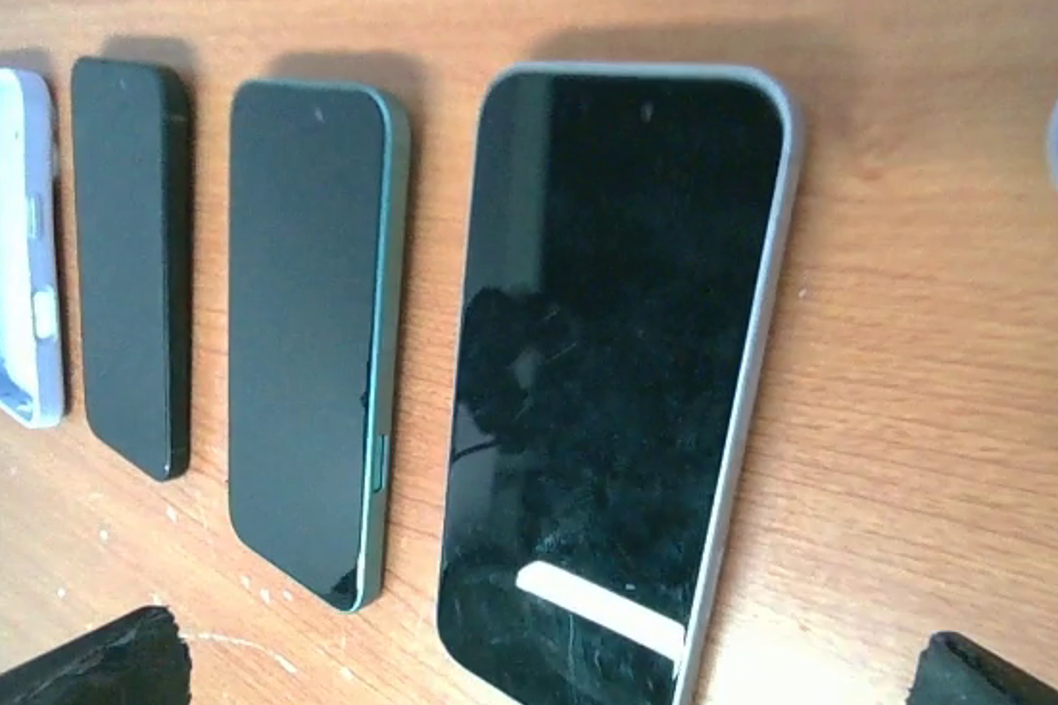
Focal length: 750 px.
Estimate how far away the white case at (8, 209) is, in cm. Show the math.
True size ≈ 15.4 cm
Edge pixels: (2, 69), (18, 418)
Apparent size = √((18 - 2)² + (418 - 69)²) = 349 px
Distance = focal length × true size / apparent size = 750 × 15.4 / 349 = 33.1 cm
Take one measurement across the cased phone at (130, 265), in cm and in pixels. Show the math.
True size ≈ 14.5 cm
Edge pixels: (130, 64), (130, 461)
Apparent size = 461 - 64 = 397 px
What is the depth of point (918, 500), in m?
0.129
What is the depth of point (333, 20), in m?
0.199
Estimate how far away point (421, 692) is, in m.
0.218
